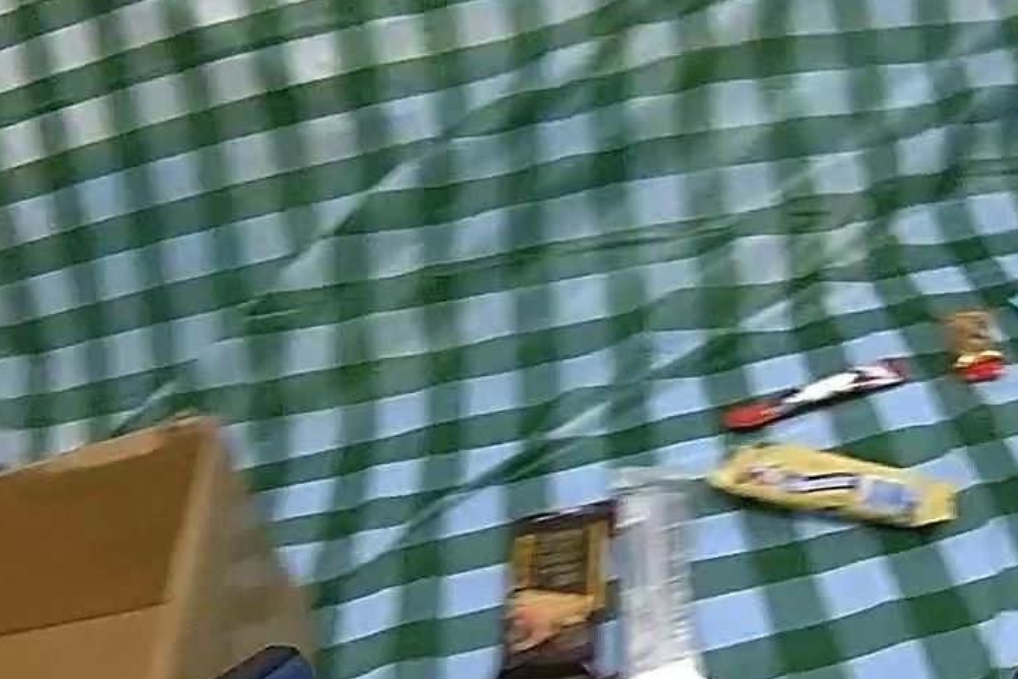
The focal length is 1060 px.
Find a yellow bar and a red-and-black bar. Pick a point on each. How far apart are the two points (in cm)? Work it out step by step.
Yellow bar: at (833, 485), depth ~ 50.6 cm
Red-and-black bar: at (817, 393), depth ~ 58.1 cm
Difference across the image ~ 4.6 cm
Depth difference = 58.1 - 50.6 = 7.5 cm
Total distance = sqrt(difference across the image**2 + depth difference**2) = sqrt(4.6**2 + 7.5**2) = 8.8 cm
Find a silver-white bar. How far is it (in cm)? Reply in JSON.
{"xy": [653, 604], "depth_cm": 47.7}
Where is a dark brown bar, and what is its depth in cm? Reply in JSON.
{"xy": [557, 597], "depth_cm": 48.6}
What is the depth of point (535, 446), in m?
0.587
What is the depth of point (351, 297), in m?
0.654
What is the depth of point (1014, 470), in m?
0.508
